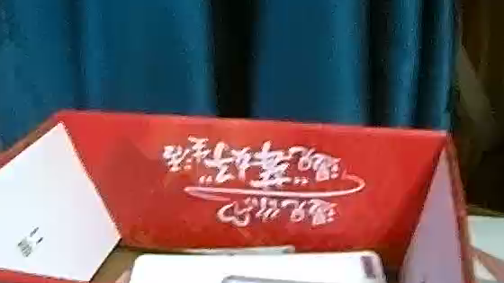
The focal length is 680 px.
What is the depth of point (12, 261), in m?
0.415
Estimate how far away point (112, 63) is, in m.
0.636
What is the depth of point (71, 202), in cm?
50.0
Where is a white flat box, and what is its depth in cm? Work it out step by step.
Location: (190, 274)
Opposite edges: (129, 275), (384, 282)
Size in the image = sqrt((384 - 129)^2 + (282 - 275)^2) = 255 px
Real size ≈ 17.9 cm
Distance = focal length * real size / size in the image = 680 * 17.9 / 255 = 47.7 cm
